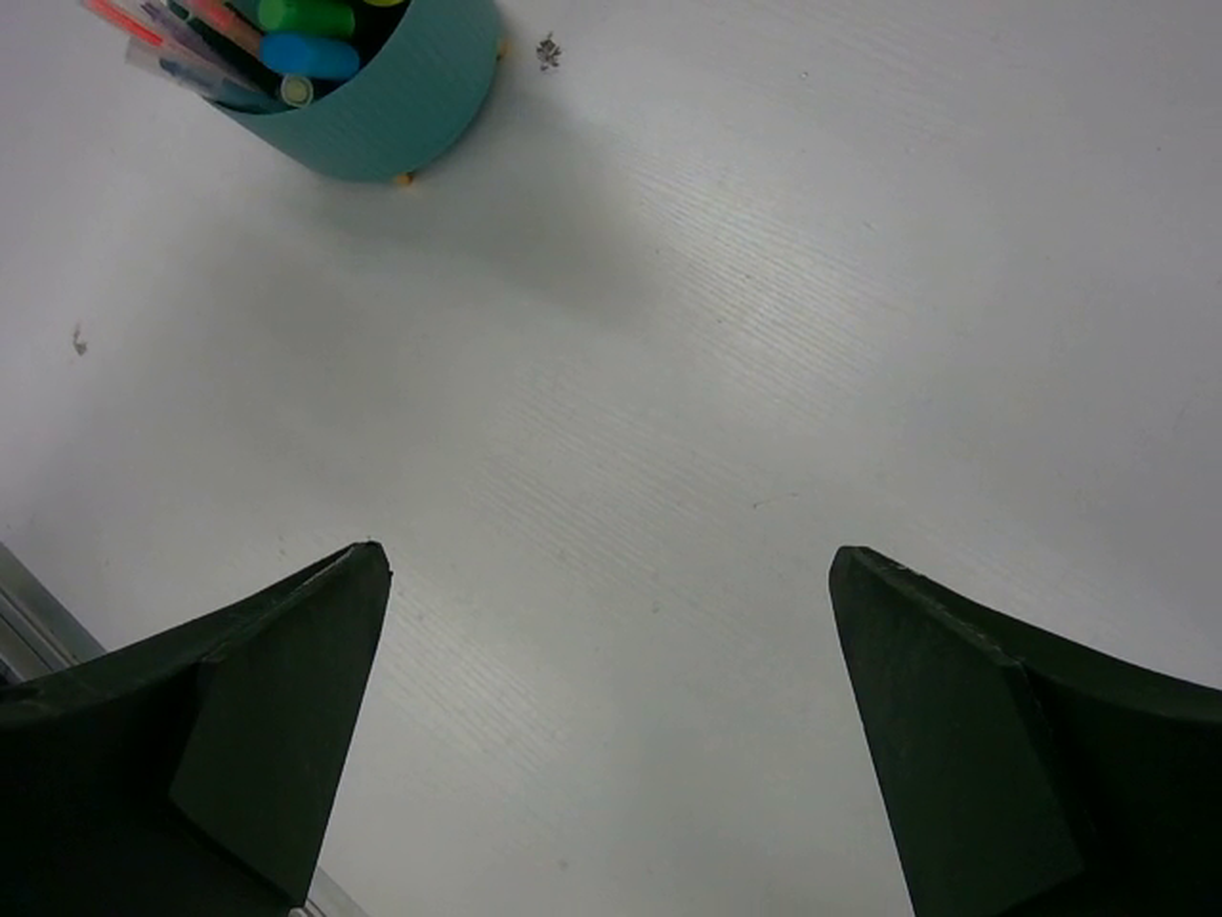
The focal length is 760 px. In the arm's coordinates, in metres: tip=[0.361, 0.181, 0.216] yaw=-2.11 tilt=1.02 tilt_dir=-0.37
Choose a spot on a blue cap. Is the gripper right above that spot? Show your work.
Blue cap: pixel (287, 52)
Going straight down, the gripper lands at: (735, 560)
Gap right in the image ≈ -0.166 m
Gap up in the image ≈ 0.213 m
Image right, in the arm's axes = (cos(yaw), sin(yaw)) = (cos(-2.11), sin(-2.11)) = (-0.513, -0.858)
Image up, in the arm's axes = (-sin(yaw), cos(yaw)) = (0.858, -0.513)
Move = gap right · image right + gap up · image up = -0.166 · (-0.513, -0.858) + 0.213 · (0.858, -0.513) = (0.268, 0.033) m
Goal = tip + move = (0.361, 0.181) + (0.268, 0.033) = (0.629, 0.214) m
Length of the move = √(0.268² + 0.033²) = 0.270 m
Lined up (within 0.02 m)? 0.270 ≥ 0.02, so no
